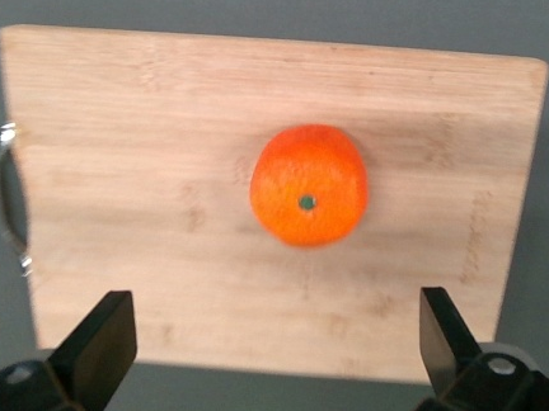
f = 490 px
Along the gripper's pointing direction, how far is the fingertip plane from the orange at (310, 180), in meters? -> The forward distance from the fingertips along the gripper's axis to the orange at (310, 180) is 0.092 m.
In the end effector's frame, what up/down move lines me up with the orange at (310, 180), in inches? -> The up/down move of the end effector in its own frame that lines it up with the orange at (310, 180) is 1.2 in up.
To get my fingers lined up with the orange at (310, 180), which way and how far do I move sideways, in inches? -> The arm's lateral step to align the jaws with the orange at (310, 180) is 0.4 in right.
